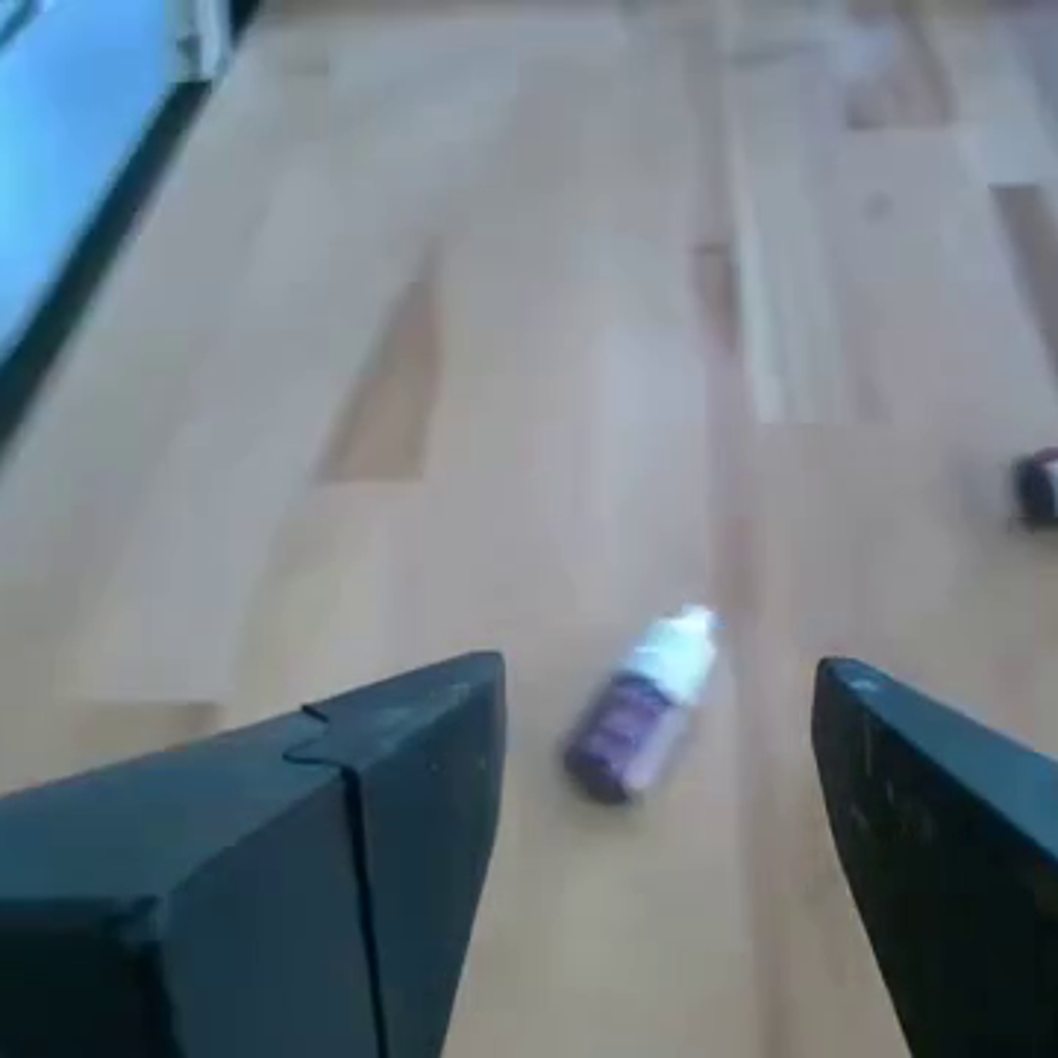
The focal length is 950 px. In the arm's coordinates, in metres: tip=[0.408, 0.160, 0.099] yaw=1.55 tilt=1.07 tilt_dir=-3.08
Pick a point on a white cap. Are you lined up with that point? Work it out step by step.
White cap: pixel (671, 659)
Going straight down, the gripper lands at: (714, 963)
Error right in the picture ~ -0.004 m
Error up in the picture ~ 0.060 m
Picture right, in the arm's axes = (cos(yaw), sin(yaw)) = (cos(1.55), sin(1.55)) = (0.021, 1.000)
Picture up, in the arm's axes = (-sin(yaw), cos(yaw)) = (-1.000, 0.021)
Move = error right * picture right + error up * picture up = -0.004 * (0.021, 1.000) + 0.060 * (-1.000, 0.021) = (-0.060, -0.003) m
New position = tip + move = (0.408, 0.160) + (-0.060, -0.003) = (0.348, 0.157) m
Length of the move = sqrt((-0.060)**2 + (-0.003)**2) = 0.060 m
Lined up (within 0.02 m)? 0.060 >= 0.02, so no
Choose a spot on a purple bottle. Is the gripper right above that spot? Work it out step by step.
Purple bottle: pixel (633, 730)
Going straight down, the gripper lands at: (714, 963)
Error right in the picture ~ -0.013 m
Error up in the picture ~ 0.042 m
Picture right, in the arm's axes = (cos(yaw), sin(yaw)) = (cos(1.55), sin(1.55)) = (0.021, 1.000)
Picture up, in the arm's axes = (-sin(yaw), cos(yaw)) = (-1.000, 0.021)
Move = error right * picture right + error up * picture up = -0.013 * (0.021, 1.000) + 0.042 * (-1.000, 0.021) = (-0.042, -0.012) m
New position = tip + move = (0.408, 0.160) + (-0.042, -0.012) = (0.366, 0.148) m
Length of the move = sqrt((-0.042)**2 + (-0.012)**2) = 0.044 m
Lined up (within 0.02 m)? 0.044 >= 0.02, so no
